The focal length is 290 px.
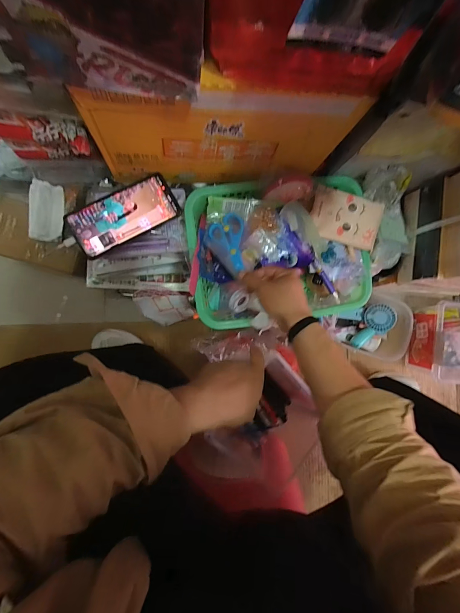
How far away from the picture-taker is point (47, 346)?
2.279 ft

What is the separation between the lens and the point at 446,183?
48.8 centimetres

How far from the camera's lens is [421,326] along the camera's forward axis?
747mm

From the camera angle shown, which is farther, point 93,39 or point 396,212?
point 396,212

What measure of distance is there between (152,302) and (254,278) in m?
0.30

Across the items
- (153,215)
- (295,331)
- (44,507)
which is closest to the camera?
(44,507)

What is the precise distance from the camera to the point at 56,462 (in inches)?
8.20

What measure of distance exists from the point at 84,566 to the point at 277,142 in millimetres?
487

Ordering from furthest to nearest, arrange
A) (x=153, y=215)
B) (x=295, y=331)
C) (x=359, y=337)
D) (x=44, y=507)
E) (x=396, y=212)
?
(x=359, y=337)
(x=396, y=212)
(x=153, y=215)
(x=295, y=331)
(x=44, y=507)

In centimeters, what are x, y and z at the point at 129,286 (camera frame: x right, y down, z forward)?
(-21.3, -4.2, 61.5)

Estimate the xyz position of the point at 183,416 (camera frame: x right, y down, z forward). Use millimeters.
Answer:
(-43, 102, 269)

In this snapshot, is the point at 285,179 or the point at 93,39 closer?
the point at 93,39

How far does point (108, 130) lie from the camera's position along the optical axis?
36.0 cm

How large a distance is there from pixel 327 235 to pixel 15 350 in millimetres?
709

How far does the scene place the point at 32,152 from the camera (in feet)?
1.45

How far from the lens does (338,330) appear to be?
2.205 feet

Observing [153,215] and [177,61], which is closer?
[177,61]

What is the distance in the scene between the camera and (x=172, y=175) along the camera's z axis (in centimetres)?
48.0

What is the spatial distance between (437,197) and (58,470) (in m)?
0.63

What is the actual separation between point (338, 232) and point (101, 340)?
0.52 meters

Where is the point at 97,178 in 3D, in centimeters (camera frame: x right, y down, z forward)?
(-24.6, -23.7, 53.8)

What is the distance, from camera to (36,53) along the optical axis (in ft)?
0.79

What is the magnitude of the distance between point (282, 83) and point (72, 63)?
0.646 ft
